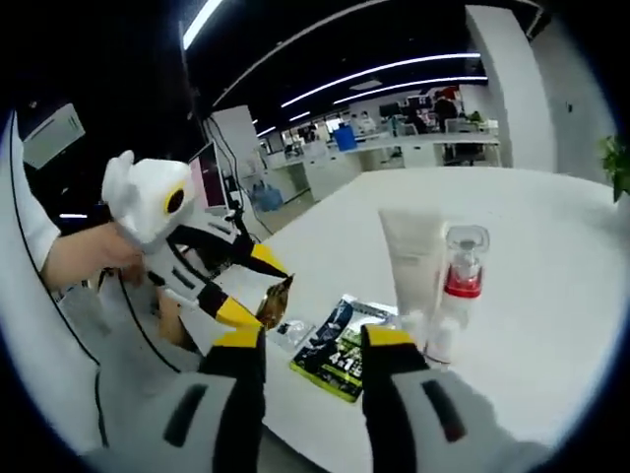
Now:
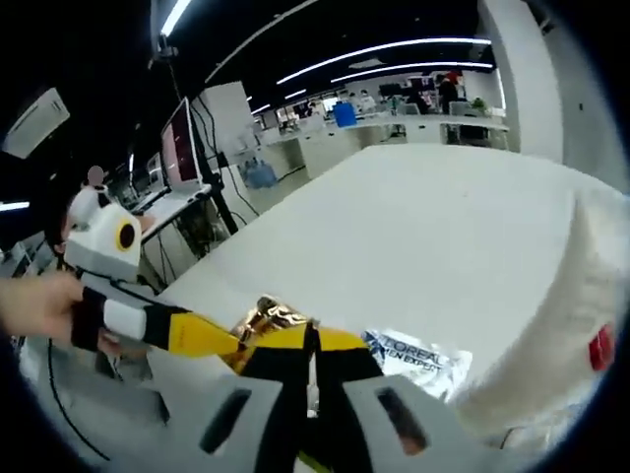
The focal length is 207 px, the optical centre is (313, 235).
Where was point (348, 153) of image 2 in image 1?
[350, 176]
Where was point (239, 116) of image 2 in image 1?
[247, 141]
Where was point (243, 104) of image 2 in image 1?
[250, 129]
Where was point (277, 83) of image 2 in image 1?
[281, 106]
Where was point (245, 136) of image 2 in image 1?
[253, 160]
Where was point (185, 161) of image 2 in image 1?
[213, 190]
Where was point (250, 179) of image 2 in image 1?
[258, 202]
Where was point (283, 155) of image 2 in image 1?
[288, 178]
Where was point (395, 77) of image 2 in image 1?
[394, 96]
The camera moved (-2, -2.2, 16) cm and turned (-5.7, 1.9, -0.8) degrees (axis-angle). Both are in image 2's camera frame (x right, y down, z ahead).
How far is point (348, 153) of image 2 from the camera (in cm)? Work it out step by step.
Match in image 1: (350, 176)
Lens distortion: small
Corrected for the turn = (350, 176) rotated by (5.7, -1.9, 0.8) degrees = (345, 154)
Parallax in x = 345 - 348 = -3 px, too small to triangulate
Depth by eye ~ 240.9 cm
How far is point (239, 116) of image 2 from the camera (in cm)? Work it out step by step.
Match in image 1: (247, 141)
Lens distortion: too large to triangulate
Depth by eye ~ 371.3 cm
